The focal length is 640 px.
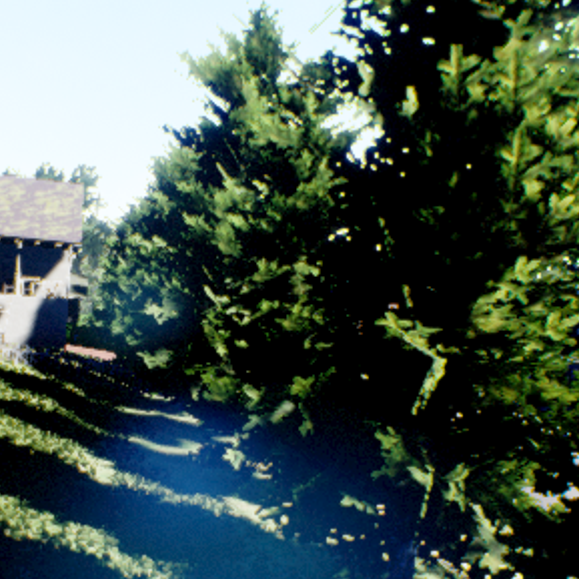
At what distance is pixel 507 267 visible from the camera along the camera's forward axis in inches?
320

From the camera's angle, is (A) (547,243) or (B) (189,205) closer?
(A) (547,243)

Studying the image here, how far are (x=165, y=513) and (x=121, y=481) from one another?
2.34m

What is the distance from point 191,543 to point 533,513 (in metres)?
5.76

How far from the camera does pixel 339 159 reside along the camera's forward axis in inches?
330

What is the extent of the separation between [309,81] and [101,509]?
9.55 m

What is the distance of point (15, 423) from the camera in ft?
46.5

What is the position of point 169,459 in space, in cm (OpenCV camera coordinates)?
(-306, 433, 1562)

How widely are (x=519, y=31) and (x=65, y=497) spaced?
29.1ft

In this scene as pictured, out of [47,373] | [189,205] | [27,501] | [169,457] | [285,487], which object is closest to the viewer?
[285,487]

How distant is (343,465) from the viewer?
28.5 feet

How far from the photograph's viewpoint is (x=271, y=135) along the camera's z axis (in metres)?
13.5

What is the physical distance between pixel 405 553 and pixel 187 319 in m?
10.8

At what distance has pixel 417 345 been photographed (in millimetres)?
7303

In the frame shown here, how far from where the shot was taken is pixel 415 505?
24.4ft

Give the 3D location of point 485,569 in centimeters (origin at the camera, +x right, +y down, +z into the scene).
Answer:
(234, 347, 813)

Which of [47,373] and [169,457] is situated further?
[47,373]

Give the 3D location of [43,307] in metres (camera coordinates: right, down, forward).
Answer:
(-15.02, 1.03, 37.09)

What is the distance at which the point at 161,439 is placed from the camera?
1799 cm

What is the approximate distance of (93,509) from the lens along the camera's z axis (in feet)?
32.1

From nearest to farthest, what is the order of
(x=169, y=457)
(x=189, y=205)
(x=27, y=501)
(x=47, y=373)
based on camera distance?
(x=27, y=501)
(x=169, y=457)
(x=189, y=205)
(x=47, y=373)

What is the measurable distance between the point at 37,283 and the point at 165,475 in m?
26.9

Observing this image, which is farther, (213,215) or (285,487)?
(213,215)
